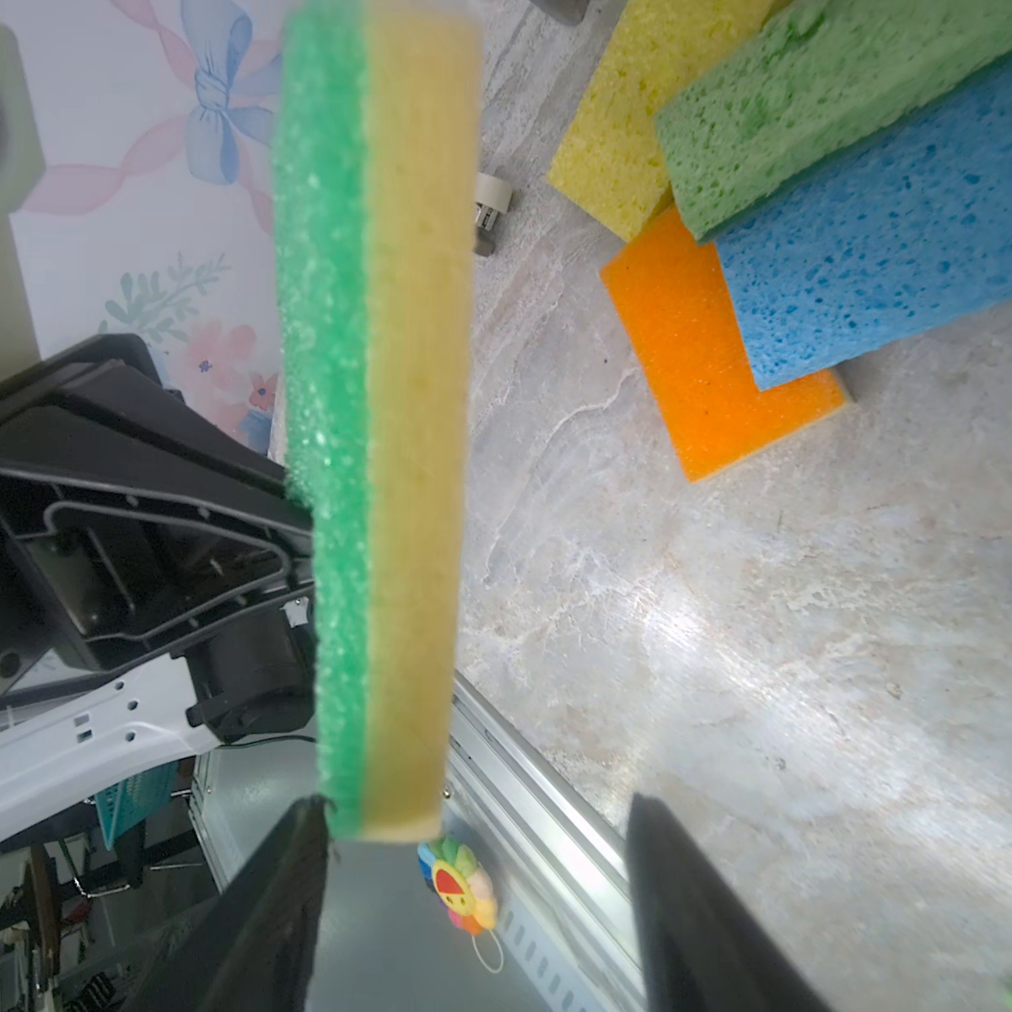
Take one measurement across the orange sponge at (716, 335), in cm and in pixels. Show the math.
Actual span ≈ 11.5 cm
Endpoints: (657, 218), (770, 442)
Apparent span = √((770 − 657)² + (442 − 218)²) = 251 px
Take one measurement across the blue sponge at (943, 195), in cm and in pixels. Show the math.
Actual span ≈ 6.9 cm
Endpoints: (912, 116), (988, 306)
Apparent span = √((988 − 912)² + (306 − 116)²) = 205 px
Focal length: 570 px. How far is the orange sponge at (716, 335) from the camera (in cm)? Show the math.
Depth = focal length × actual span ÷ apparent span = 570 × 11.5 ÷ 251 = 26.1 cm
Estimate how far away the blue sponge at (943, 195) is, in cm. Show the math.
Depth = focal length × actual span ÷ apparent span = 570 × 6.9 ÷ 205 = 19.2 cm
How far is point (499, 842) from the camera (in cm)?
39.5
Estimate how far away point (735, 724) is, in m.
0.28
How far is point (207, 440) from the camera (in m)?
0.14
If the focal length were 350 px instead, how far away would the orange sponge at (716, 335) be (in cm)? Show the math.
Depth = focal length × actual span ÷ apparent span = 350 × 11.5 ÷ 251 = 16.0 cm
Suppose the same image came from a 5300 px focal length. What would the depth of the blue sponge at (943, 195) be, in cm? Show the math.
Depth = focal length × actual span ÷ apparent span = 5300 × 6.9 ÷ 205 = 178.4 cm
